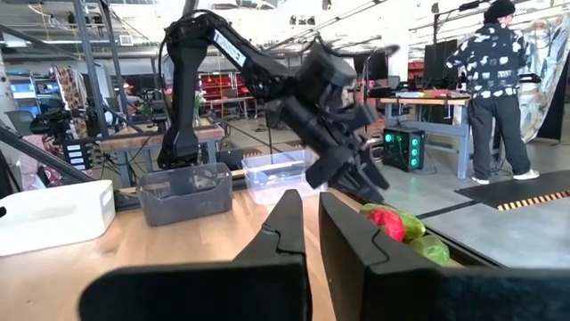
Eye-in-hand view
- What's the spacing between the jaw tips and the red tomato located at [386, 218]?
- Approx. 14.2 inches.
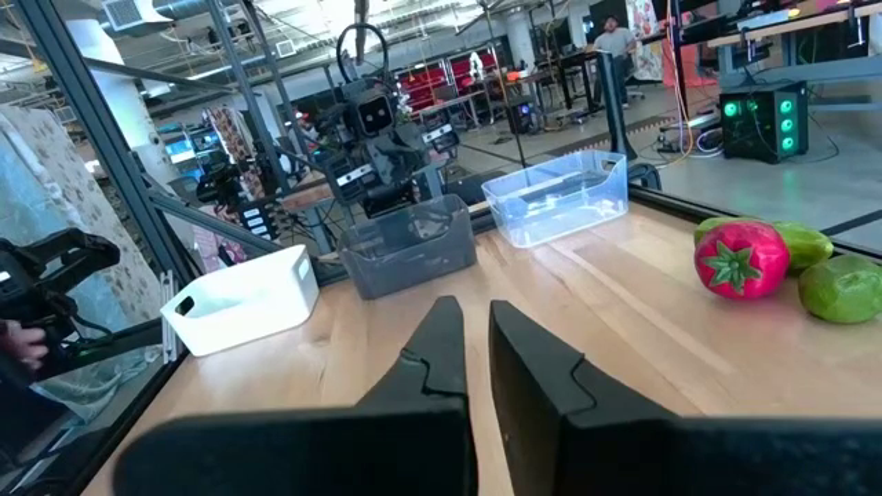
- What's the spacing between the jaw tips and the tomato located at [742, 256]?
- Approx. 14.0 inches.
